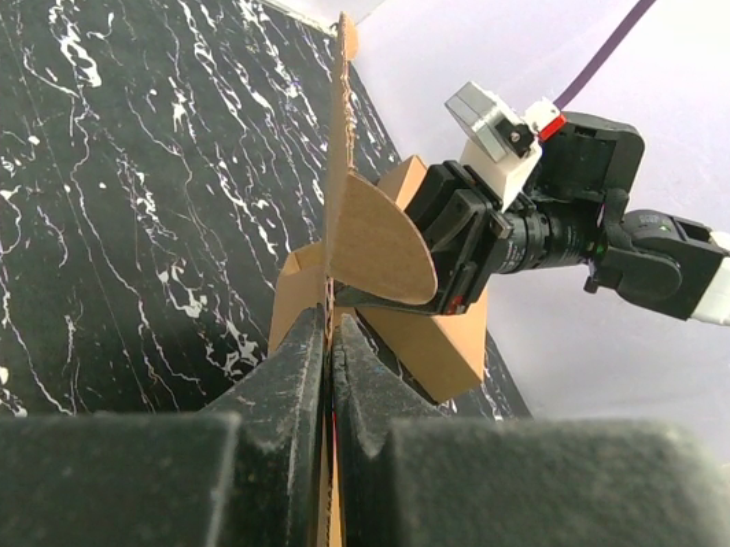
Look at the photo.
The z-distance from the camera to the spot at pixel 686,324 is 75 cm.
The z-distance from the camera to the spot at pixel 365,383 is 9 cm.
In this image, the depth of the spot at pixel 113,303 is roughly 32 cm.
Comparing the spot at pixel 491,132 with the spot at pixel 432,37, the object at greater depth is the spot at pixel 432,37.
